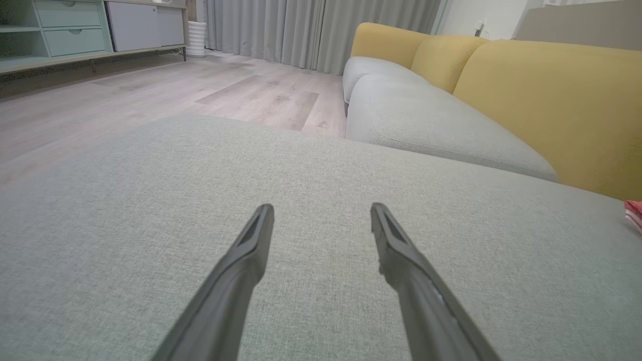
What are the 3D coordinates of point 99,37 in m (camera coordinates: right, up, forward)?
(-1.478, 1.024, 1.539)

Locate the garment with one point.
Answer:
[634,210]

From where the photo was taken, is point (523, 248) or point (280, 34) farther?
point (280, 34)

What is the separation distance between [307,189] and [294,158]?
0.077 metres

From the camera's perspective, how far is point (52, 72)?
1.595 metres

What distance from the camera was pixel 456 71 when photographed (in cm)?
150.4

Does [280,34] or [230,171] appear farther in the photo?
[280,34]

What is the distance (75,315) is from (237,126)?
1.122 ft

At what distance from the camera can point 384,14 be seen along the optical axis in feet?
9.914

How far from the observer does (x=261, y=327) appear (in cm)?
16.0

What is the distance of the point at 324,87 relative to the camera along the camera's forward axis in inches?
100.16

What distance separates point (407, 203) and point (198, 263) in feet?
0.730

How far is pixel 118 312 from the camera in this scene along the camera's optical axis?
0.153 meters

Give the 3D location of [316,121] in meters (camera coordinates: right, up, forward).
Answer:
(-0.029, 0.466, 1.632)

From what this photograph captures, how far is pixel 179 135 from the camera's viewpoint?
0.364 meters

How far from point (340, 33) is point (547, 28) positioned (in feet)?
8.151

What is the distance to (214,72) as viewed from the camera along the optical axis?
2299 millimetres

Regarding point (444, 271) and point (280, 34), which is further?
point (280, 34)
